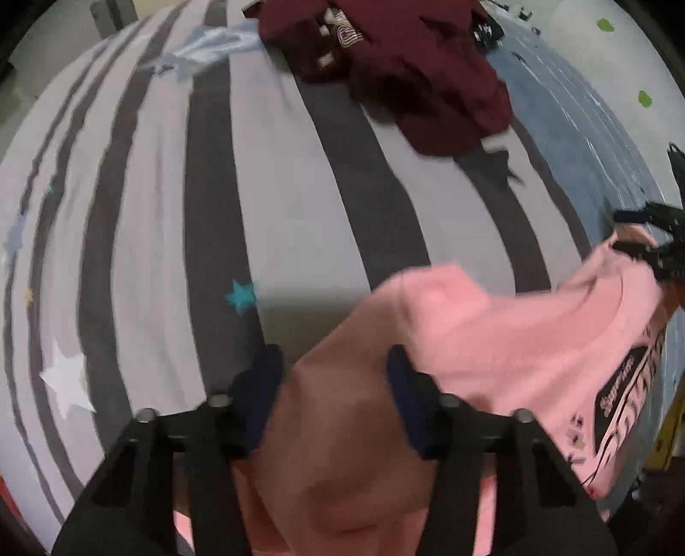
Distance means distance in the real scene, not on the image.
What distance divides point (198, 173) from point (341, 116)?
0.388ft

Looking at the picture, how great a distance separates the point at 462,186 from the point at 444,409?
16.1cm

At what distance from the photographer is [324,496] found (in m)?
0.095

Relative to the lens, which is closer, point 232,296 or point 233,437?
point 233,437

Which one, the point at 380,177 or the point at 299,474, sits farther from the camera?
the point at 380,177

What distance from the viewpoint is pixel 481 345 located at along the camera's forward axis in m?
0.121

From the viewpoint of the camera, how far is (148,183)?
0.156m

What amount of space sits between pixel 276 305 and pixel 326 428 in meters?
0.072

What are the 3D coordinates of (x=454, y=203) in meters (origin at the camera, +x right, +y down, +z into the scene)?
(0.080, -0.053, 0.171)

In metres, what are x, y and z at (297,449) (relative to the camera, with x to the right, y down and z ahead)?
(-0.021, 0.082, 0.106)

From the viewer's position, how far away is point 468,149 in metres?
0.182

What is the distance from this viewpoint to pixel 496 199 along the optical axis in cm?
17.7

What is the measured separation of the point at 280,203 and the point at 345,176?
4.7 cm

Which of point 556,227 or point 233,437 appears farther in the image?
point 556,227

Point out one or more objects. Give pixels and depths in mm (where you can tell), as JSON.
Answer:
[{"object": "maroon garment", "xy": [411, 73]}, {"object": "pink T-shirt", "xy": [506, 343], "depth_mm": 121}]

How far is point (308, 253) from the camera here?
15.4cm

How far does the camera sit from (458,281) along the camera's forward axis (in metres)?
0.132

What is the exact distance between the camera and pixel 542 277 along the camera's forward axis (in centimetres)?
16.6
